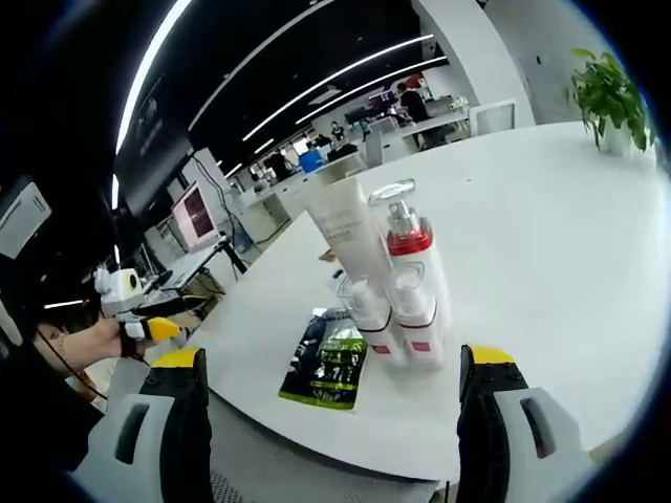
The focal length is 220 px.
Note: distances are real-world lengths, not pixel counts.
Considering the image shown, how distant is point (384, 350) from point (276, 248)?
64.6cm

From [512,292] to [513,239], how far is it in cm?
11.0

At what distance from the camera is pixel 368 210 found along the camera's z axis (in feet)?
0.584

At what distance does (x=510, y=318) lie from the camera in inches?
6.90

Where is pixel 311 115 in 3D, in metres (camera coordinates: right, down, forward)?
(-0.535, -3.558, 4.977)

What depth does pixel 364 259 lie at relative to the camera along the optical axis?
201 millimetres

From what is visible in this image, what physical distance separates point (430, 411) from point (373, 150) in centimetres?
230.5

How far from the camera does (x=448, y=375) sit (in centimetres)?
17.1

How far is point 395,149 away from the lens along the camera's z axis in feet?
7.001

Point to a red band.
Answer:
[405, 239]

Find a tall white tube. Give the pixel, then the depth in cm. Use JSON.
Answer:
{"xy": [341, 222], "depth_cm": 19.2}

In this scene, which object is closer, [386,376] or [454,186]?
[386,376]

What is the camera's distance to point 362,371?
0.745 ft

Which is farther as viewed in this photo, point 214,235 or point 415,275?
point 214,235

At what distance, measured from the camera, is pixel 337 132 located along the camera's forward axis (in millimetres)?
5083

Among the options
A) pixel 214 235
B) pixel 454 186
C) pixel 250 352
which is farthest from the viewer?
pixel 214 235

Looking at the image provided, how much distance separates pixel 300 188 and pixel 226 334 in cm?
266.8

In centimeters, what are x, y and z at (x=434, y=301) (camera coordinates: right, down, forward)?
(7.8, 3.7, 15.4)

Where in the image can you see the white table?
[545,241]

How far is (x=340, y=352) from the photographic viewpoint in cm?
26.3
